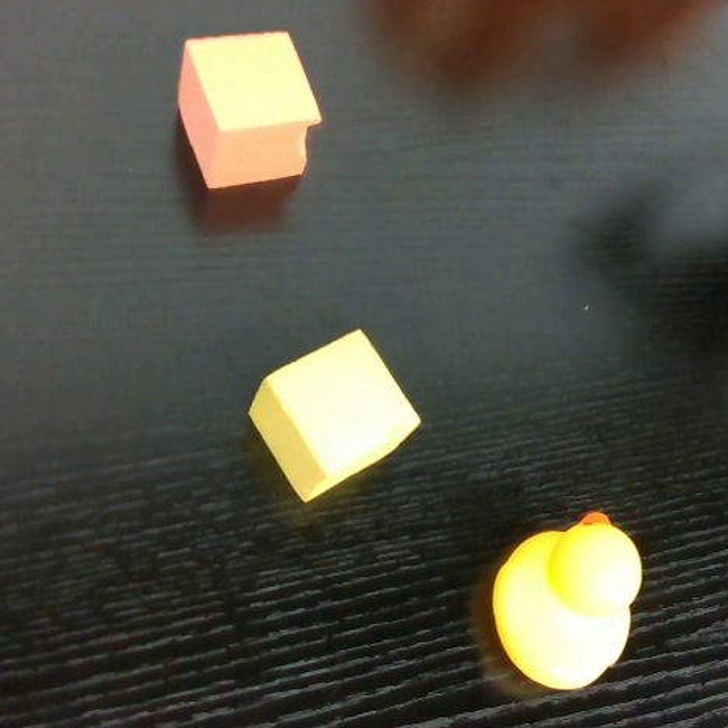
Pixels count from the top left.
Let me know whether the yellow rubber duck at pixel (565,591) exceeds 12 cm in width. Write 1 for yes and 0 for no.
0
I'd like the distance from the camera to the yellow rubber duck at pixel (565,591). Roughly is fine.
30 cm
